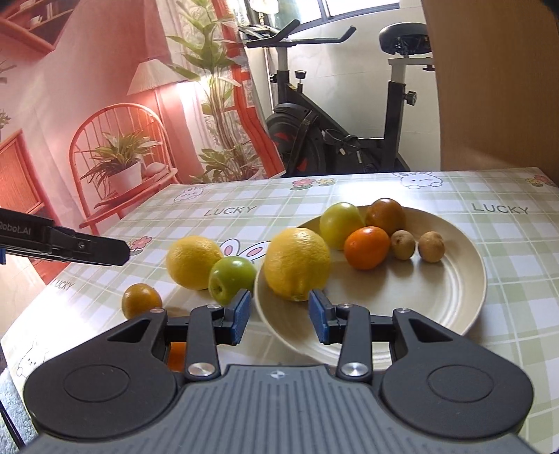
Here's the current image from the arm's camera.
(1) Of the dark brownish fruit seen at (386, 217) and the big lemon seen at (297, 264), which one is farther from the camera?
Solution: The dark brownish fruit
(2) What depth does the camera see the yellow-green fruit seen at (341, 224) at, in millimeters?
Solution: 237 mm
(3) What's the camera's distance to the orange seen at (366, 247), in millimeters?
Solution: 207 mm
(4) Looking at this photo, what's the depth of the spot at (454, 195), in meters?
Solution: 0.297 m
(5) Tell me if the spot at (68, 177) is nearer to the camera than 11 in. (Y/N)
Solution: N
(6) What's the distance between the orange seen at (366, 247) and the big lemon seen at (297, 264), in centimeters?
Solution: 6.4 cm
